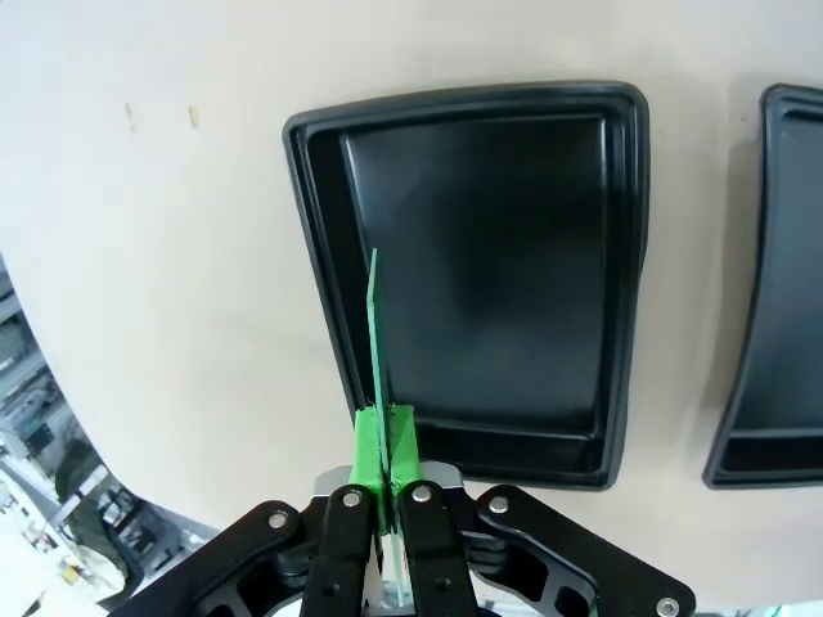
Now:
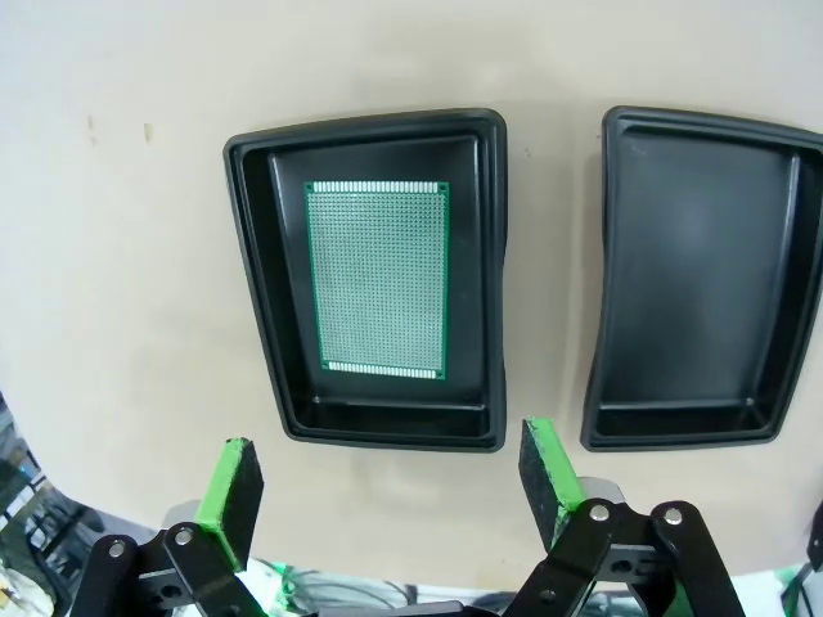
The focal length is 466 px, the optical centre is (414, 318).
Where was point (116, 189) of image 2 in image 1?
[165, 179]
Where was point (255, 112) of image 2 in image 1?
[320, 83]
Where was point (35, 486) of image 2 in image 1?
hidden
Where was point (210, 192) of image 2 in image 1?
[271, 180]
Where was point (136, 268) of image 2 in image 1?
[193, 266]
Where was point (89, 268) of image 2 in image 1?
[141, 265]
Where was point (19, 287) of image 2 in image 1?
[71, 283]
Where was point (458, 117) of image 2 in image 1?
[584, 86]
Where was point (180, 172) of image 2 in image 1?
[236, 158]
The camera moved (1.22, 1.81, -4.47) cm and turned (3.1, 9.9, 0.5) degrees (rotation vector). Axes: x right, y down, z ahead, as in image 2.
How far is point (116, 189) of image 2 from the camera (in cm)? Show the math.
In image 1: (165, 179)
Lens distortion: too large to triangulate
Estimated depth: about 26.5 cm
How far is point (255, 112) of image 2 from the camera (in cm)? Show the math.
In image 1: (320, 83)
Lens distortion: too large to triangulate
Estimated depth: about 23.1 cm
